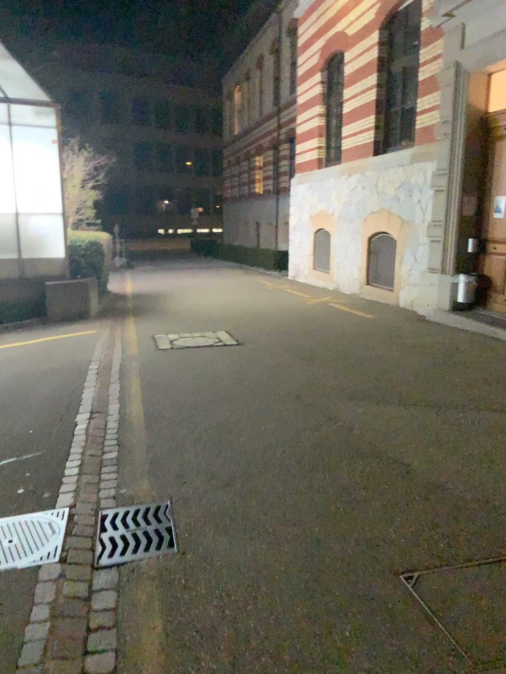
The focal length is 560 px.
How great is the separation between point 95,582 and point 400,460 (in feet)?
6.51

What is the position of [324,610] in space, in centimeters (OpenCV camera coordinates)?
(28, 110, 220)

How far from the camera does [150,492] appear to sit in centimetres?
325

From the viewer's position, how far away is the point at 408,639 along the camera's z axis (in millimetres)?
2043

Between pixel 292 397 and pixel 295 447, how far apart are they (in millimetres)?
1163

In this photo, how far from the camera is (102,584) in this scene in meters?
2.43

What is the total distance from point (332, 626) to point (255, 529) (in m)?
0.76

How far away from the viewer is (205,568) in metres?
2.50

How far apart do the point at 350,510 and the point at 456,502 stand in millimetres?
574

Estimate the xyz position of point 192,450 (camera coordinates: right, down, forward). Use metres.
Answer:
(-0.41, 0.82, 3.84)

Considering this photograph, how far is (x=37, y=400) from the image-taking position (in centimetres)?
488

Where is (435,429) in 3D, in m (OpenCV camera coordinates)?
(1.32, 0.72, 4.07)

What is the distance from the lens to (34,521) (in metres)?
2.91

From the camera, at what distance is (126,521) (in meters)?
2.93

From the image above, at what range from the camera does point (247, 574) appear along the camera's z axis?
8.03ft

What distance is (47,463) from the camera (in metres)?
3.64
